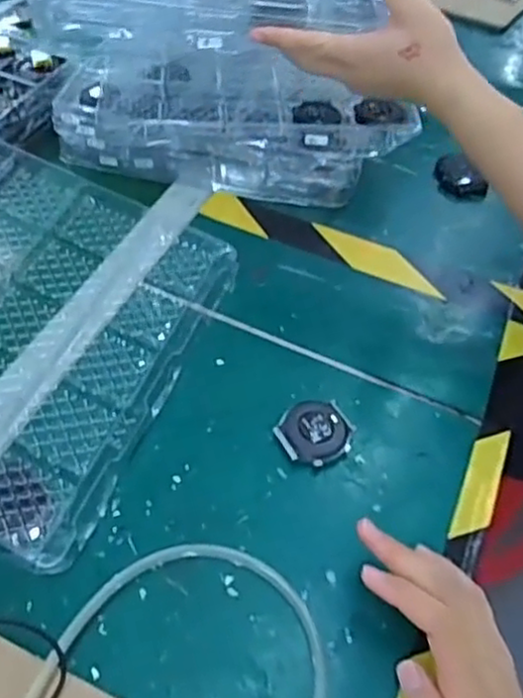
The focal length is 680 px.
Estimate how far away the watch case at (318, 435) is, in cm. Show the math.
Endpoints: (272, 433), (353, 433)
Real size: about 5.6 cm
Apparent size = 353 - 272 = 81 px
Distance from the camera = focal length * real size / apparent size = 680 * 5.6 / 81 = 47.0 cm
